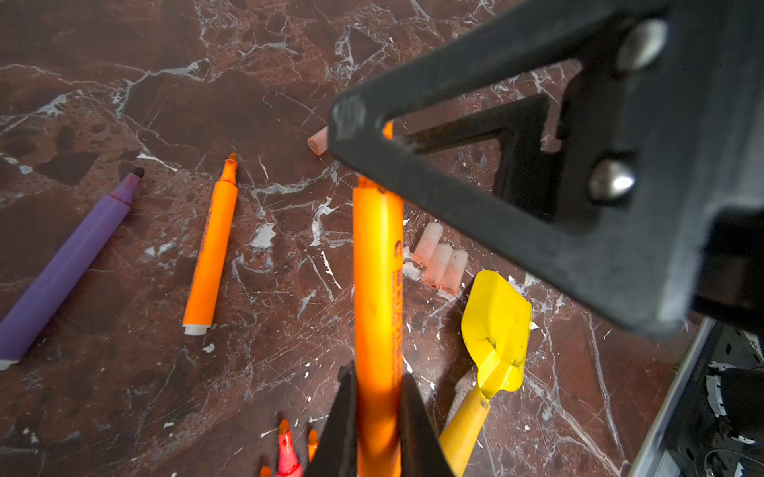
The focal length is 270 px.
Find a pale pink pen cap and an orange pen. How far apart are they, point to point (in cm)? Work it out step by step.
Pale pink pen cap: pixel (457, 264), depth: about 23.5 cm
Orange pen: pixel (203, 297), depth: about 17.1 cm
Offset in the image plane: about 18.1 cm
Depth offset = 23.5 - 17.1 = 6.4 cm
Distance = sqrt(offset in the image plane^2 + depth offset^2) = sqrt(18.1^2 + 6.4^2) = 19.2 cm
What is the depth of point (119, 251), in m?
0.176
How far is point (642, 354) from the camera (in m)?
0.286
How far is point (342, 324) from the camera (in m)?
0.204
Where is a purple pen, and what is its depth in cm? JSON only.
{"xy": [67, 272], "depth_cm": 15.7}
